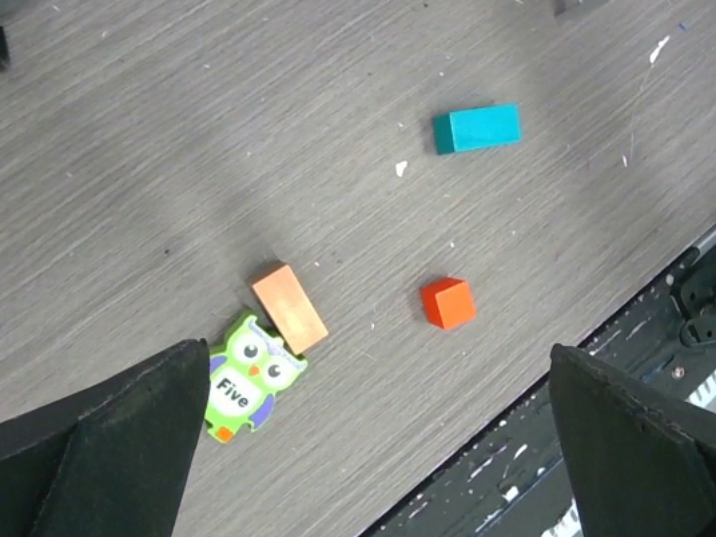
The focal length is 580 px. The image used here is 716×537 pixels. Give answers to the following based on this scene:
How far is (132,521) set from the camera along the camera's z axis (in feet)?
0.35

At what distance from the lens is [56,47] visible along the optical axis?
311 mm

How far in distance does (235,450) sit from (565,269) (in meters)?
0.27

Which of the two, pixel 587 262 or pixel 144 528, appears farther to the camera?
pixel 587 262

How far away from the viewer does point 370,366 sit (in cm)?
38.5

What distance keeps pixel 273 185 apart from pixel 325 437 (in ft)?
0.55

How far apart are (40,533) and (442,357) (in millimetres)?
340

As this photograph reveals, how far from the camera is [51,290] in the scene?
1.055ft

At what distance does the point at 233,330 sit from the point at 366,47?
19.2 cm

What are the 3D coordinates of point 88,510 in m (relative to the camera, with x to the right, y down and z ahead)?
(-0.042, 0.038, 0.091)

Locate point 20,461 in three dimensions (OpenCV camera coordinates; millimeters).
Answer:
(-43, 25, 75)

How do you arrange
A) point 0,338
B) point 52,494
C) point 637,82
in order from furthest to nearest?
point 637,82 > point 0,338 > point 52,494

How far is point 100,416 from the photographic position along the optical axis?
0.314 ft

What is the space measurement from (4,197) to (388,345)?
0.776 ft

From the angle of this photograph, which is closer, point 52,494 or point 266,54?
point 52,494

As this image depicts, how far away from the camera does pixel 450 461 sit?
416 mm

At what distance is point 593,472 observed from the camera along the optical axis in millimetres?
114

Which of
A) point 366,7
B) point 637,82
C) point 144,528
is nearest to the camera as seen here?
point 144,528

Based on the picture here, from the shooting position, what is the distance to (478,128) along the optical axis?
0.36 m

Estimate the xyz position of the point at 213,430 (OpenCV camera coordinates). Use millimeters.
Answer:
(-84, 95, 339)

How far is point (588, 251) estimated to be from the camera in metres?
0.43

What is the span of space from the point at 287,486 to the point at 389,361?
0.345 ft
